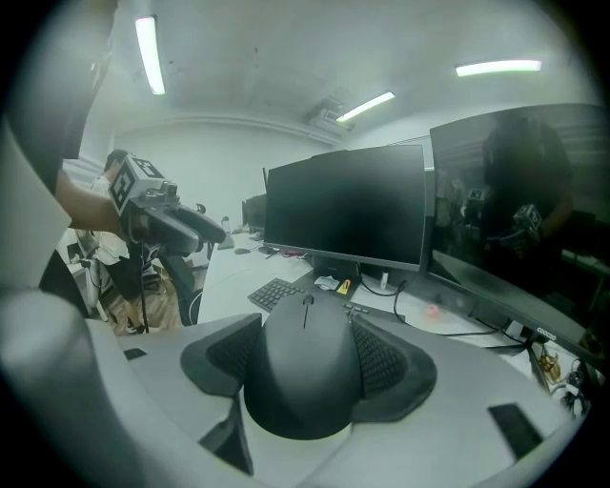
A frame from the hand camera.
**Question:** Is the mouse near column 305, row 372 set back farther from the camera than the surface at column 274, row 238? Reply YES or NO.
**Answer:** NO.

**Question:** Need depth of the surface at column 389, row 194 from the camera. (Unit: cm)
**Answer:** Approximately 32.4 centimeters.

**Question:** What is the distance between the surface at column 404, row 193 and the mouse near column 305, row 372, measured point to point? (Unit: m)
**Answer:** Approximately 0.395 meters.

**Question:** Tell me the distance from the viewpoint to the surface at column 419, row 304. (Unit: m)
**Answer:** Approximately 0.338 meters.

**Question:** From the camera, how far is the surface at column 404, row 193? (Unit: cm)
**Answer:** Approximately 30.3 centimeters.

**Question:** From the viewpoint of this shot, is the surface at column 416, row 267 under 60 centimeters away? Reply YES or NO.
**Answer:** YES.

